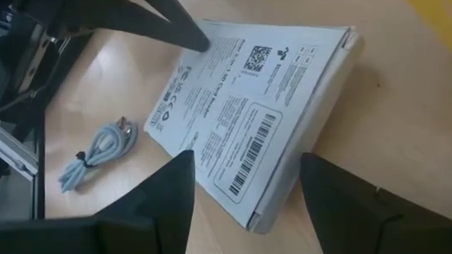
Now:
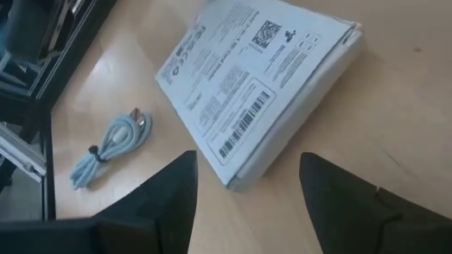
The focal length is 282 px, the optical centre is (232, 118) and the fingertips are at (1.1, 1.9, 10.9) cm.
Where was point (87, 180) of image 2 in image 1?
[75, 184]
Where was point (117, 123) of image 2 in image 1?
[104, 132]
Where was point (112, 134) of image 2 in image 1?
[99, 141]
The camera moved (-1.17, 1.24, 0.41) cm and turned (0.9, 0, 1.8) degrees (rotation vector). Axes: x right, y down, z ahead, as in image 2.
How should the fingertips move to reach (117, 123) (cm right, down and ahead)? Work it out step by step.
Match in image 1: (104, 132)
Lens distortion: small
With the camera's turn undone = (104, 132) rotated by (-0.9, 0, -1.8) degrees = (104, 140)
Disparity in y = 140 − 123 = 17 px
Pixels from centre = 140 − 118 = 22 px
Depth = (focal length × move down − pixels from centre × move ahead) / disparity = (282 × 1.24 − 22 × 0.41) / 17 = (349.68 − 9.02) / 17 = 340.66 / 17 = 20.0 cm
Right of the camera = (x − centre x) × depth / focal length = (117 − 232) × 20.0 / 282 = -8.2 cm
Down from the camera = (y − centre y) × depth / focal length = (123 − 118) × 20.0 / 282 = 0.4 cm
From the fingertips = (right, down, depth) − fingertips = (-8.2, 0.4, 20.0) − (1.1, 1.9, 10.9) = (-9.3, -1.5, 9.1) cm
Between the fingers? no
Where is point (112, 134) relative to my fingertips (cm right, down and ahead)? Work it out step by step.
Match in image 1: (99, 141)
Lens distortion: small
With the camera's turn undone = (99, 141) rotated by (-0.9, 0, -1.8) degrees = (100, 150)
Disparity in y = 150 − 134 = 16 px
Pixels from centre = 150 − 118 = 32 px
Depth = (focal length × move down − pixels from centre × move ahead) / disparity = (282 × 1.24 − 32 × 0.41) / 16 = (349.68 − 13.12) / 16 = 336.56 / 16 = 21.0 cm
Right of the camera = (x − centre x) × depth / focal length = (112 − 232) × 21.0 / 282 = -8.9 cm
Down from the camera = (y − centre y) × depth / focal length = (134 − 118) × 21.0 / 282 = 1.2 cm
From the fingertips = (right, down, depth) − fingertips = (-8.9, 1.2, 21.0) − (1.1, 1.9, 10.9) = (-10.0, -0.7, 10.1) cm
Between the fingers? no
